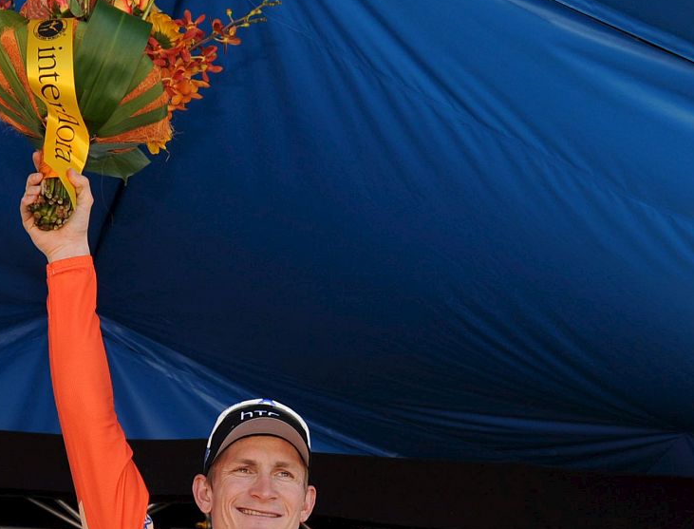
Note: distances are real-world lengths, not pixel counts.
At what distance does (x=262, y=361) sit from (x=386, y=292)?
2.07 ft

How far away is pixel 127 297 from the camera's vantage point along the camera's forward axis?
4423mm

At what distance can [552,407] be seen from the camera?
446 cm

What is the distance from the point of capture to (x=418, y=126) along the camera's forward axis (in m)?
3.46

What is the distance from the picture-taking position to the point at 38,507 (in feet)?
14.7

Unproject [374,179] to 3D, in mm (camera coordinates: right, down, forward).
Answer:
(59, -181, 3648)

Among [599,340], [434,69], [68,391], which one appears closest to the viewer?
[68,391]

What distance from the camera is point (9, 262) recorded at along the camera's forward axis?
4.15 m

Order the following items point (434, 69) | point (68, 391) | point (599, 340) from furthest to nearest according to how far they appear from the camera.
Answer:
1. point (599, 340)
2. point (434, 69)
3. point (68, 391)

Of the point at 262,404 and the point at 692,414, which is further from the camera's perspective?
the point at 692,414

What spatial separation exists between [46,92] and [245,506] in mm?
825

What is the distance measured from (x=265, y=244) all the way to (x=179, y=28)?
1.08 meters

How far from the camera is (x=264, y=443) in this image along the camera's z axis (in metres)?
3.09

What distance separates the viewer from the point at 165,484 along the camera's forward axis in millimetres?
4515

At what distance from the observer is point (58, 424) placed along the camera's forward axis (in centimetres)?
488

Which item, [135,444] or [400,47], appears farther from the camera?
[135,444]

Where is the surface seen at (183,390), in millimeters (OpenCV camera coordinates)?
(-462, 357, 4756)

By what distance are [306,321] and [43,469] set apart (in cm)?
82

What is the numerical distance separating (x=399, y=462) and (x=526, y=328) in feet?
2.75

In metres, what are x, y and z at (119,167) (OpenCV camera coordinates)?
(-0.40, -0.17, 2.99)

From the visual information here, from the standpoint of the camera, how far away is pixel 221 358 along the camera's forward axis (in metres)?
4.59

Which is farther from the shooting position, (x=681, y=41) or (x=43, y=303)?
(x=43, y=303)

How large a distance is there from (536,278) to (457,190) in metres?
0.34
